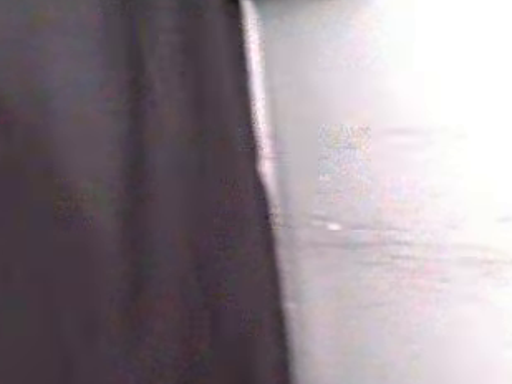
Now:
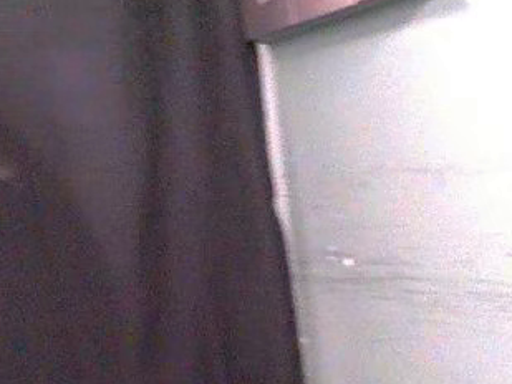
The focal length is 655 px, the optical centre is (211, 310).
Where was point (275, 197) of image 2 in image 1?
[259, 159]
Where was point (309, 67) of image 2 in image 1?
[293, 23]
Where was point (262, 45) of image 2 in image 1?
[245, 0]
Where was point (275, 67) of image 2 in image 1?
[259, 23]
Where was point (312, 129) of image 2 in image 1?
[298, 89]
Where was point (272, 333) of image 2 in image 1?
[257, 298]
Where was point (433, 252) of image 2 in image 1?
[419, 217]
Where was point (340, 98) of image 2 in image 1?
[327, 56]
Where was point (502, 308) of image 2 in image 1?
[488, 275]
